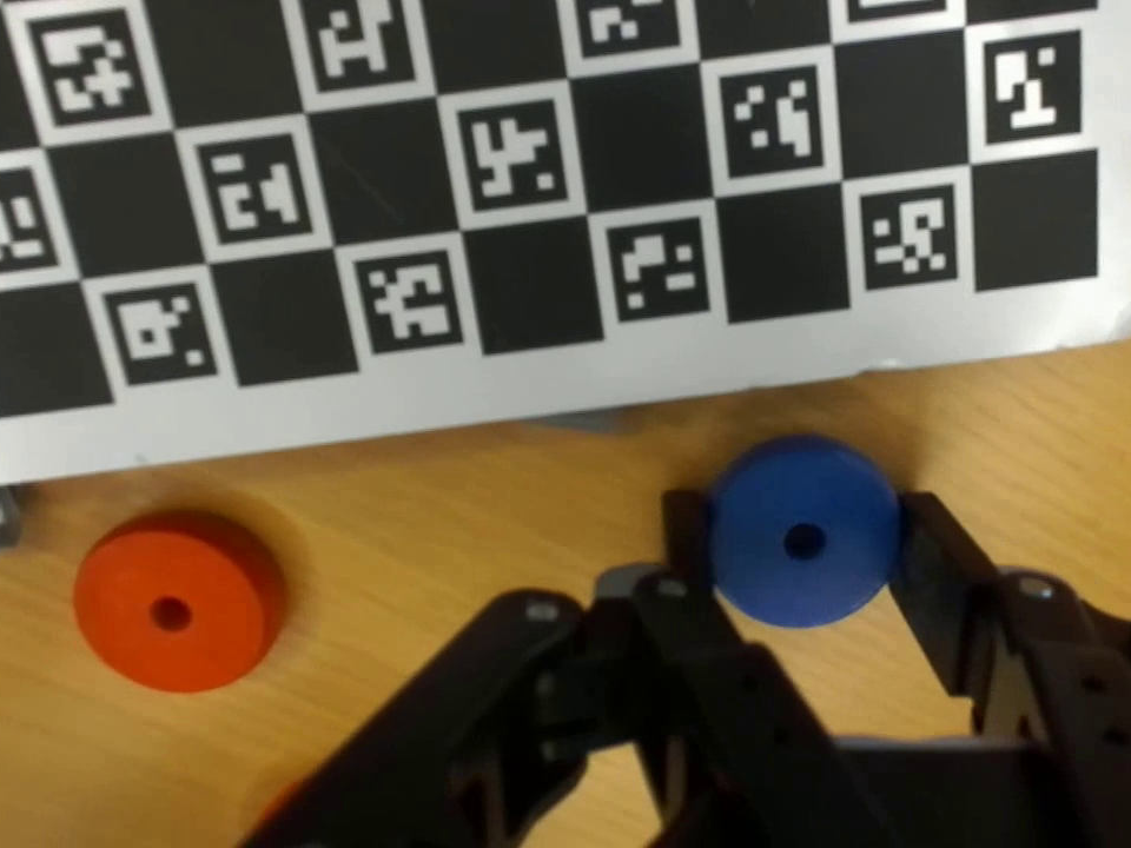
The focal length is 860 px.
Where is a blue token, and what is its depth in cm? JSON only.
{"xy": [805, 501], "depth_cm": 15.9}
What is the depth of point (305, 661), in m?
0.180
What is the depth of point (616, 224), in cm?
13.5
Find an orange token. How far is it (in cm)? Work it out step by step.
Position in the image: (171, 643)
Edge pixels: (180, 509), (180, 693)
Size in the image = 693 - 509 = 184 px
True size ≈ 3.7 cm
Depth = focal length · true size / size in the image = 860 · 3.7 / 184 = 17.3 cm
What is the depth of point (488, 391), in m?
0.141
